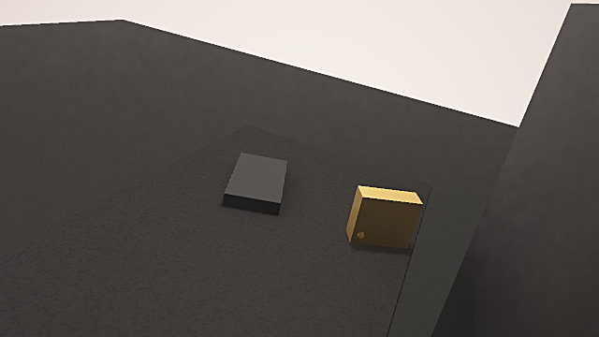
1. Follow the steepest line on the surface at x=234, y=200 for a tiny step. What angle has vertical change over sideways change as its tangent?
89 degrees.
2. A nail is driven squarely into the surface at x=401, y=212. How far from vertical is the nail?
90 degrees.
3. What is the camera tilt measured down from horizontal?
25 degrees.
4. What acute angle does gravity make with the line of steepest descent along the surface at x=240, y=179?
90 degrees.
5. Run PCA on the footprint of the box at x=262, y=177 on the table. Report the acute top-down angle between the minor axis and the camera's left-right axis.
3 degrees.
